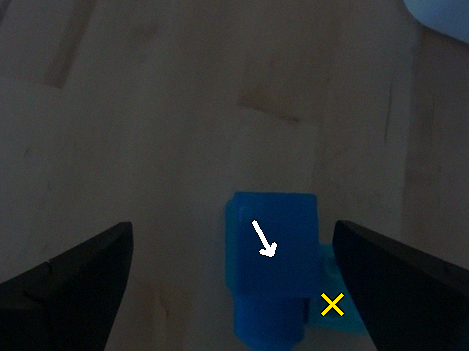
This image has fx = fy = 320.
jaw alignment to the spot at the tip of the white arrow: Right 1.3 cm / down 1.0 cm.
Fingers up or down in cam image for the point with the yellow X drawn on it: Down.
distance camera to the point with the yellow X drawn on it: 12.1 cm.
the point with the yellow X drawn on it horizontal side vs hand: Right.
